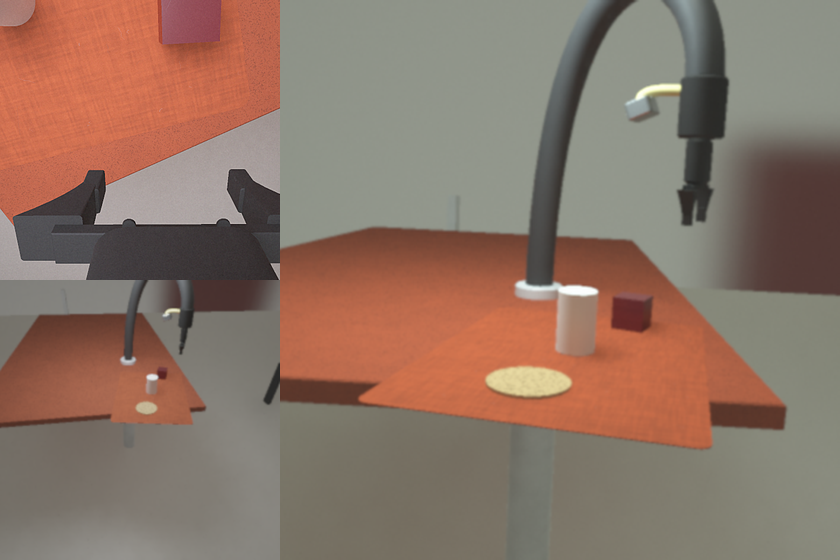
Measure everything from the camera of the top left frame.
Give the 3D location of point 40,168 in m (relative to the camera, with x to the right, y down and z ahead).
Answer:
(-0.119, 0.034, 0.342)

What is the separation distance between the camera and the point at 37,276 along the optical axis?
4.256ft

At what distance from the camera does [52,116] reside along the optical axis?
1.043ft

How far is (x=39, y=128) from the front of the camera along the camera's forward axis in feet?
1.058

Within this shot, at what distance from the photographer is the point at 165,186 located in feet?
3.723

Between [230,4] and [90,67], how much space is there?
0.500ft

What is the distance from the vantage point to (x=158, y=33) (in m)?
0.287

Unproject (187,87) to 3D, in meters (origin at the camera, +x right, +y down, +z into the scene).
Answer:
(0.051, -0.057, 0.306)

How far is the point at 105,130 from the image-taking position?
0.324m

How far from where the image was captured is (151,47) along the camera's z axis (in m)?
0.292

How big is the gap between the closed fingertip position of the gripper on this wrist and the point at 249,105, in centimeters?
20.0

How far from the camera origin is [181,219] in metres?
1.191

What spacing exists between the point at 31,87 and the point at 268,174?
103.7 cm

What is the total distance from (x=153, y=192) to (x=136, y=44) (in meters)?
0.909

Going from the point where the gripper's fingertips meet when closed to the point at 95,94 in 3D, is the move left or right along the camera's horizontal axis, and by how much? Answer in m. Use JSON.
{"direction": "left", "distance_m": 0.062}

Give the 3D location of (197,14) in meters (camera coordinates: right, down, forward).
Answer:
(0.048, -0.103, 0.236)

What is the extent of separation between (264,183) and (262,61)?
0.945m

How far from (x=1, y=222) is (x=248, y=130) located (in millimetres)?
1052

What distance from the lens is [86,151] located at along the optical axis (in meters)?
0.334

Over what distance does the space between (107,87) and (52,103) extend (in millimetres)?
63
